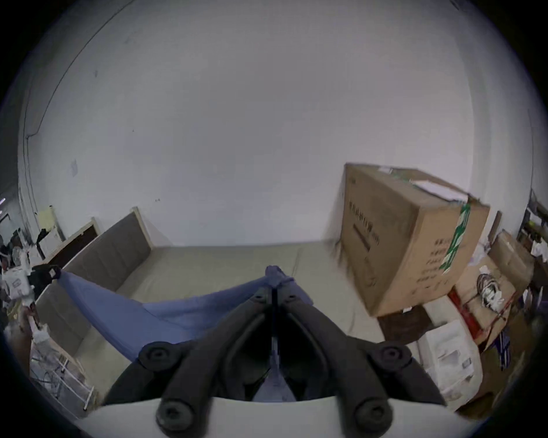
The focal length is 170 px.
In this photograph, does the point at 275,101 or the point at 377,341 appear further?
the point at 275,101

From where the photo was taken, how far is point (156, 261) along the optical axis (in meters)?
1.008

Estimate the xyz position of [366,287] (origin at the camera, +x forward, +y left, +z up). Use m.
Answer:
(0.632, -0.420, -0.312)

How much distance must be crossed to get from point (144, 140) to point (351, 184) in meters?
1.367

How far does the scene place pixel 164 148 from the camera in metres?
0.857

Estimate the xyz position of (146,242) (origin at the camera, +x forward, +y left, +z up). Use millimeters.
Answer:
(1085, 1051, -192)

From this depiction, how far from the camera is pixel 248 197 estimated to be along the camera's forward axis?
39.08 inches

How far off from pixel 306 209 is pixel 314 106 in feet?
2.017

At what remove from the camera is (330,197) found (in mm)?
968

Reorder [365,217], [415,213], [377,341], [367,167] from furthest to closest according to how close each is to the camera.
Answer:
[367,167], [365,217], [377,341], [415,213]

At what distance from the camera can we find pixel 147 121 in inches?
30.05

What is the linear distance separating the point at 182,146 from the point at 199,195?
33.7 cm

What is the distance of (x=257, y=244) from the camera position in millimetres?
1134

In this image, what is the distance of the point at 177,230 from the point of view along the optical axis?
1121mm

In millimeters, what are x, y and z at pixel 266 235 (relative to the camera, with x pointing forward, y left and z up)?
(1101, 54, -109)

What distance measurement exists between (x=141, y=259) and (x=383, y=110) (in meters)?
1.957

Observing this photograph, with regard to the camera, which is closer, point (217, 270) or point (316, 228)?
point (217, 270)

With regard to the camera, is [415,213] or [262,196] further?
[262,196]

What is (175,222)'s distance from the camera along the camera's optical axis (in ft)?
3.578

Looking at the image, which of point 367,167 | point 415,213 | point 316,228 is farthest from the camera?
point 316,228

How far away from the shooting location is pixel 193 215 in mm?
1062

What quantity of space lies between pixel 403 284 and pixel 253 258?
815 mm

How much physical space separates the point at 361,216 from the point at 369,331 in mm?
519
